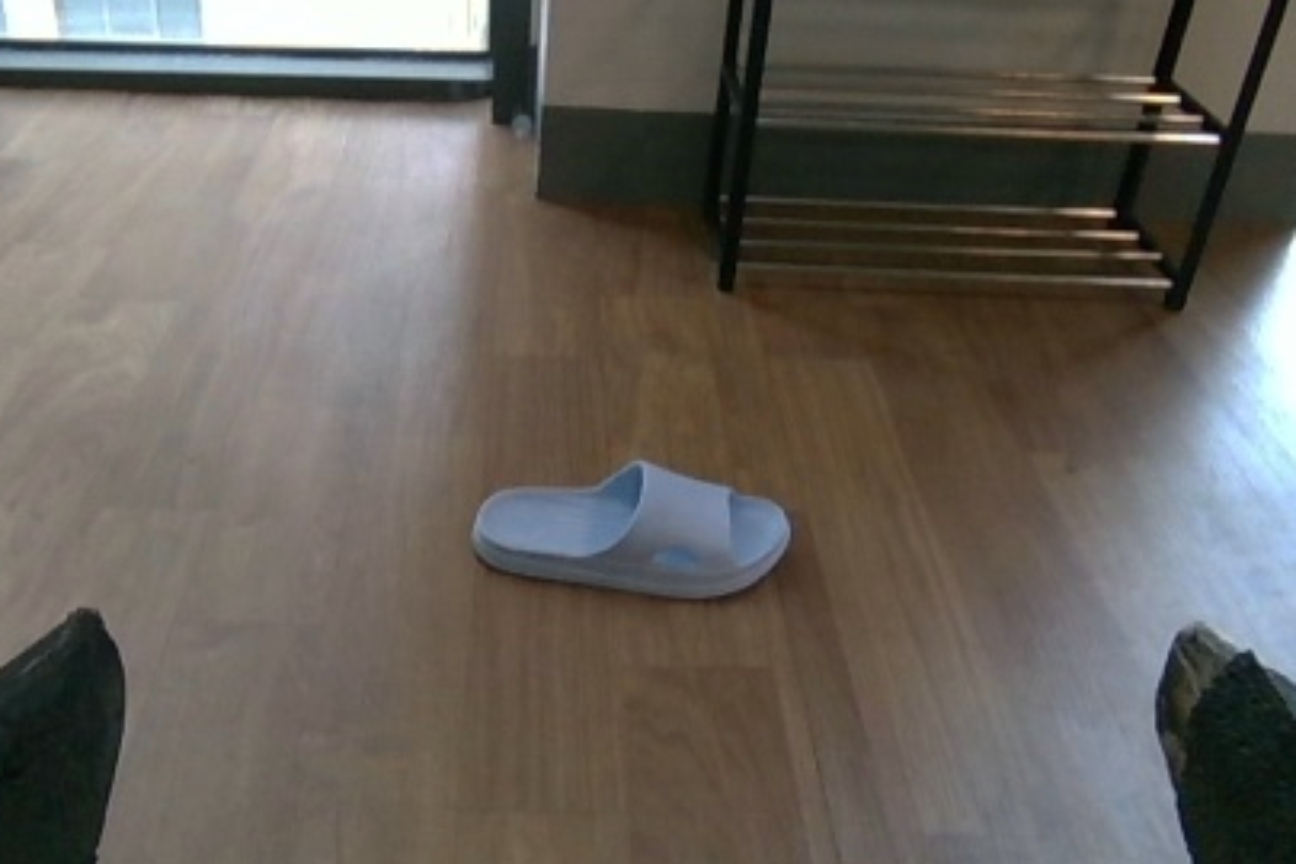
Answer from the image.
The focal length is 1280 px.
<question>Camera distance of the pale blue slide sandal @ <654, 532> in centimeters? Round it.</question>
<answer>86 cm.</answer>
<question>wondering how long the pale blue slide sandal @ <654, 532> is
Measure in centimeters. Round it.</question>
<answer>21 cm.</answer>
